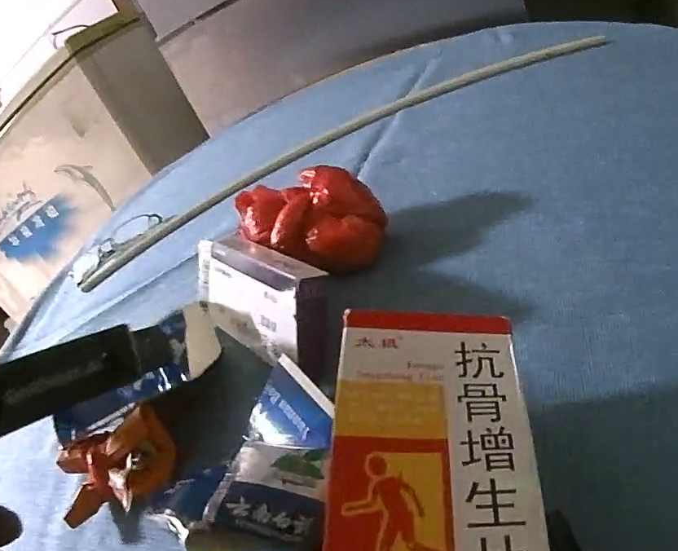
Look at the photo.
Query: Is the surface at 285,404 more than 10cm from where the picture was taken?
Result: yes
